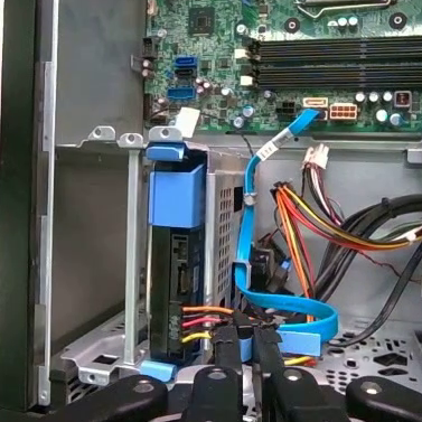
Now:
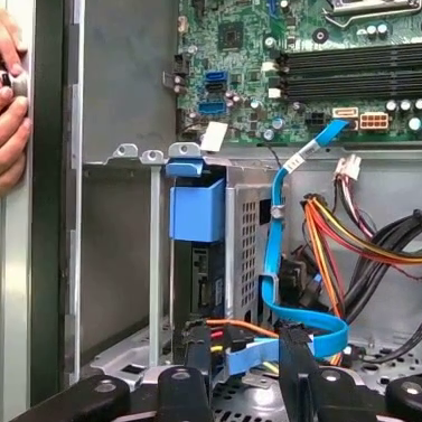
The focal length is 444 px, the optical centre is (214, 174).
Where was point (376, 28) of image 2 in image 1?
[347, 20]
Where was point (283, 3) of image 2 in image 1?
out of view
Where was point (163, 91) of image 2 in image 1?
[131, 74]
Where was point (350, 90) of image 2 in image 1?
[321, 80]
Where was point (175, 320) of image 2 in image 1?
[152, 308]
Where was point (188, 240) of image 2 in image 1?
[167, 226]
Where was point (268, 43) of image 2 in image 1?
[239, 30]
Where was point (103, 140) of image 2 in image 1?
[73, 122]
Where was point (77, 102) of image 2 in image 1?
[50, 81]
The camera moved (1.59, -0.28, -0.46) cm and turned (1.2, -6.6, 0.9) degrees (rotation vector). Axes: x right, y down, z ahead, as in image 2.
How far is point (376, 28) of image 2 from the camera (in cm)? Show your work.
Same point in image 1: (347, 20)
Lens distortion: small
Without the rotation = (347, 20) rotated by (-1.2, 6.6, -0.9) degrees = (401, 22)
Shift in x = 401 - 376 = 25 px
Pixels from centre = 401 - 214 = 187 px
Depth = (focal length × move right - pixels from centre × move ahead) / shift = (444 × 1.59 - 187 × (-0.46)) / 25 = (705.96 - (-86.02)) / 25 = 791.98 / 25 = 31.7 cm
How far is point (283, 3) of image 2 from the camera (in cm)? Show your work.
Same point in image 1: out of view, so can't triangulate
Estimated depth ≈ 33.6 cm
